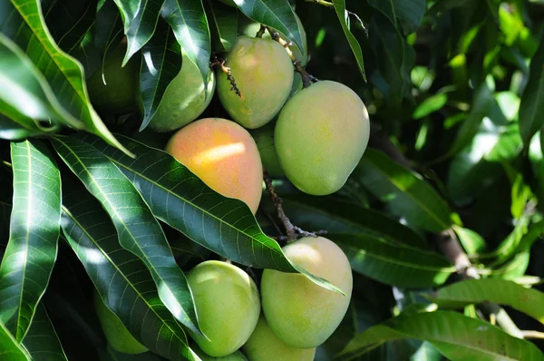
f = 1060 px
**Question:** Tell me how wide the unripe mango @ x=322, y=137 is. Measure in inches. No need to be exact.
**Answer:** 3 in

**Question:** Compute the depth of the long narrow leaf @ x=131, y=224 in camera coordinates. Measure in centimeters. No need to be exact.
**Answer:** 82 cm

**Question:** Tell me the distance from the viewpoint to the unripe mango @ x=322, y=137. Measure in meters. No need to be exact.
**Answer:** 0.93 m

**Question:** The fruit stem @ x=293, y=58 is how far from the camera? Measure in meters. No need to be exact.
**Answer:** 1.00 m

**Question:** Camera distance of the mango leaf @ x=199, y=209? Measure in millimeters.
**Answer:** 864 mm

